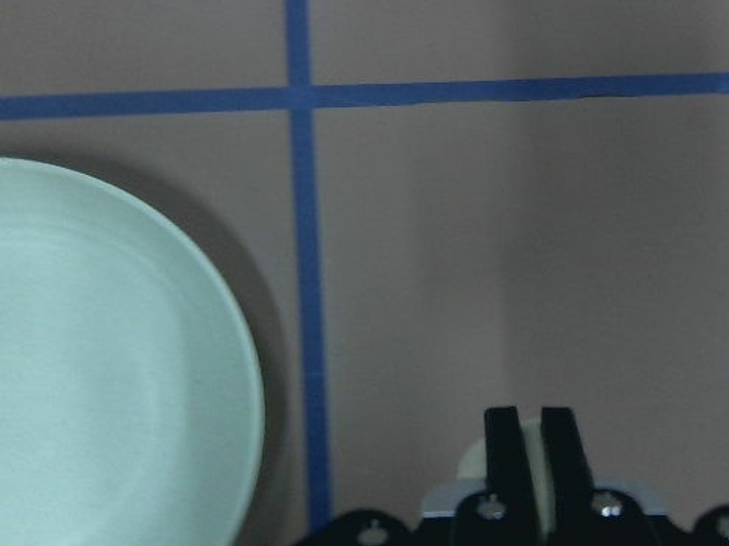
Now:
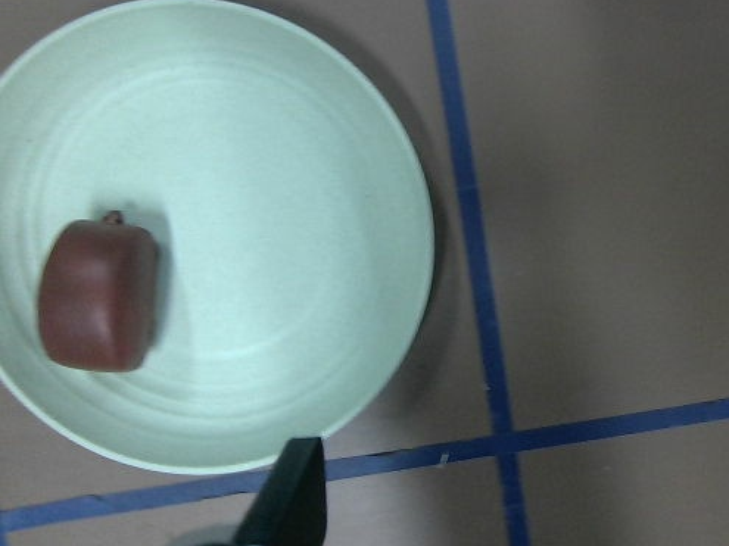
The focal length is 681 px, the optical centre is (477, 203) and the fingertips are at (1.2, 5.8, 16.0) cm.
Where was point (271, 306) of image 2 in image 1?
[67, 506]
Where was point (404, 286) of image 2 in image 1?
[223, 489]
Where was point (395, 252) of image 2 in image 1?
[219, 448]
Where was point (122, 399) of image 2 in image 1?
out of view
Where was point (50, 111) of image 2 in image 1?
out of view
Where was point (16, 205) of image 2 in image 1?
out of view
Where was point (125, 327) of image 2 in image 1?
out of view
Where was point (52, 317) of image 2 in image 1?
out of view
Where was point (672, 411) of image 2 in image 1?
out of view
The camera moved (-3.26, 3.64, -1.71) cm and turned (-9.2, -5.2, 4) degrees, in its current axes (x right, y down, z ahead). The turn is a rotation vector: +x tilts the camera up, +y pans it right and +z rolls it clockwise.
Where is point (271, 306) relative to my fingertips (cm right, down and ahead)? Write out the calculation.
Same point in image 1: (67, 506)
Lens distortion: small
Corrected for the turn = (67, 506) rotated by (9.2, 5.2, -4) degrees = (183, 395)
Parallax in y = 395 - 306 = 89 px
Pixels from centre = 395 - 203 = 192 px
Depth = (focal length · move down - pixels from centre · move ahead) / parallax = (681 · 3.64 - 192 · (-1.71)) / 89 = (2478.84 - (-328.32)) / 89 = 2807.16 / 89 = 31.5 cm
Right of the camera = (x - centre x) · depth / focal length = (271 - 477) · 31.5 / 681 = -9.5 cm
Down from the camera = (y - centre y) · depth / focal length = (306 - 203) · 31.5 / 681 = 4.8 cm
Offset = (right, down, depth) - fingertips = (-9.5, 4.8, 31.5) - (1.2, 5.8, 16.0) = (-10.7, -1.0, 15.5) cm
Between the fingers? no
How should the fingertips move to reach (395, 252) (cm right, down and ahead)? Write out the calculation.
Same point in image 1: (219, 448)
Lens distortion: small
Corrected for the turn = (219, 448) rotated by (9.2, 5.2, -4) degrees = (310, 339)
Parallax in y = 339 - 252 = 87 px
Pixels from centre = 339 - 203 = 136 px
Depth = (focal length · move down - pixels from centre · move ahead) / parallax = (681 · 3.64 - 136 · (-1.71)) / 87 = (2478.84 - (-232.56)) / 87 = 2711.4 / 87 = 31.2 cm
Right of the camera = (x - centre x) · depth / focal length = (395 - 477) · 31.2 / 681 = -3.8 cm
Down from the camera = (y - centre y) · depth / focal length = (252 - 203) · 31.2 / 681 = 2.2 cm
Offset = (right, down, depth) - fingertips = (-3.8, 2.2, 31.2) - (1.2, 5.8, 16.0) = (-5.0, -3.6, 15.2) cm
Between the fingers? no
